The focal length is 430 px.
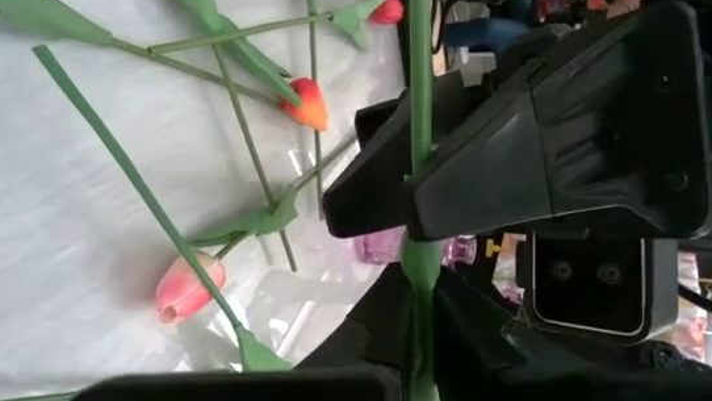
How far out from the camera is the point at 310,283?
16.22 inches

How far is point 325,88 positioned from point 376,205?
309 millimetres

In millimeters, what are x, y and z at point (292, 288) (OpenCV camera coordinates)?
(-57, 79, 385)

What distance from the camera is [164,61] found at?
249mm

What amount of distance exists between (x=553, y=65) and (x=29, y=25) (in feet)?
0.667

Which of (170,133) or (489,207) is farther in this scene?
(170,133)

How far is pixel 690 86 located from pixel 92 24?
236 mm

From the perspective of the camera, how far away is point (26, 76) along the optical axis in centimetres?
19.2

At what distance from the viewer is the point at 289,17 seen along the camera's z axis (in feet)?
1.133

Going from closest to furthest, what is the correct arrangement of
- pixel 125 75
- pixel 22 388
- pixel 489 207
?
pixel 489 207, pixel 22 388, pixel 125 75

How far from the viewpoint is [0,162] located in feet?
0.610

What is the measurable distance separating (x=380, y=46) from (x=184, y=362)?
38.2 cm

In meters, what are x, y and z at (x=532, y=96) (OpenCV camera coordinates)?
(0.039, -0.023, 0.091)

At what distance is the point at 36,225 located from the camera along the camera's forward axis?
7.85 inches

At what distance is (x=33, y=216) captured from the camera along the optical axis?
198 mm

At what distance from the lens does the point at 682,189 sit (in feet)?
0.327

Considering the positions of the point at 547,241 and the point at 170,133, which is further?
the point at 170,133

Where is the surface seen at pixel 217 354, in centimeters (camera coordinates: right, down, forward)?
(-10.0, 11.1, 31.0)

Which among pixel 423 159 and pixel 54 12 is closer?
pixel 423 159

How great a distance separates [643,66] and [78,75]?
0.231 metres

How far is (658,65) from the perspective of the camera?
9.6 cm

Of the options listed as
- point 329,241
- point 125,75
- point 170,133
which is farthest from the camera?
point 329,241
